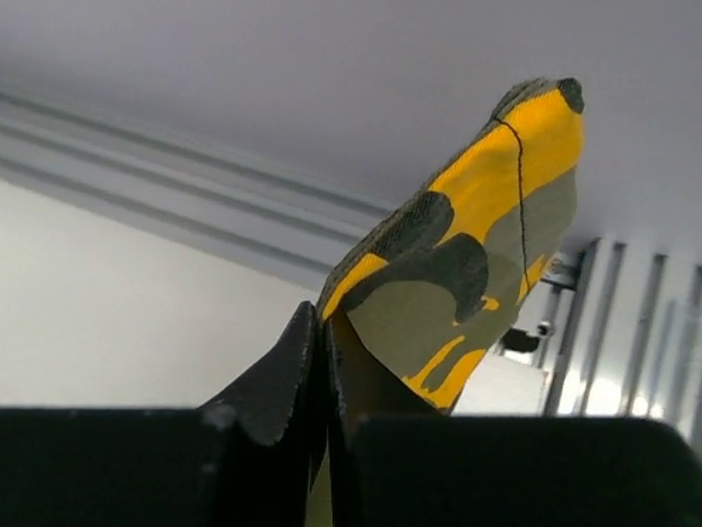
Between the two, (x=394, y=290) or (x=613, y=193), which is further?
(x=613, y=193)

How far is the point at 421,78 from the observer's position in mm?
301

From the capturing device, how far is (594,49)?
24.1 cm

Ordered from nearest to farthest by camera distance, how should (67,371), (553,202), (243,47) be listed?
(553,202) → (243,47) → (67,371)

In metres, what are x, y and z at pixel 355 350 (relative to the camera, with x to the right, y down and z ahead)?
(0.001, 0.017, 0.109)

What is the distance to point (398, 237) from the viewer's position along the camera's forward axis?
0.138 metres

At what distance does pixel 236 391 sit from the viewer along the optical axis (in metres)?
0.087

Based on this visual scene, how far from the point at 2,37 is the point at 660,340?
1.795 feet

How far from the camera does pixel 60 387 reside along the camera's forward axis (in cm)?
42.2

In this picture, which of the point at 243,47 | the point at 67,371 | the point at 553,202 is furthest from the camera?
the point at 67,371

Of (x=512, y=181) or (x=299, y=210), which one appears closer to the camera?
(x=512, y=181)

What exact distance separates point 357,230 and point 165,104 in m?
0.189

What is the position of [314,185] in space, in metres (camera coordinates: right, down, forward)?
(-0.033, -0.070, 0.493)

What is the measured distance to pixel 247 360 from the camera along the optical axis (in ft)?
1.381

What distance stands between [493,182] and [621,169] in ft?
0.729

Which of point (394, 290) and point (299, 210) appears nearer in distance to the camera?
point (394, 290)

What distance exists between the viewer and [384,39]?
276 millimetres

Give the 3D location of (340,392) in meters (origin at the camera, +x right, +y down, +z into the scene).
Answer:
(-0.002, 0.020, 0.087)

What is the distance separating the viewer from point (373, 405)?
82mm

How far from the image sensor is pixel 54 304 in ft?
1.438

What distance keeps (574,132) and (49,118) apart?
1.630 feet

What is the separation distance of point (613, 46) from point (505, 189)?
0.134 m

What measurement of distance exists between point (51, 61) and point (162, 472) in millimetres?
495
